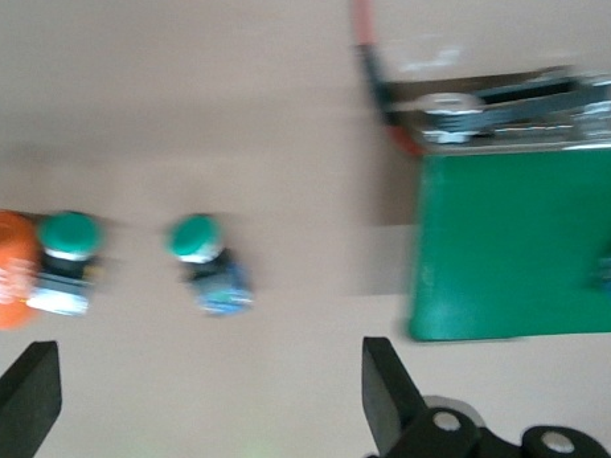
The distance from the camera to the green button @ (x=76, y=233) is 14.6 inches.
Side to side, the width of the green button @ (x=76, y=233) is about 1.8 inches.
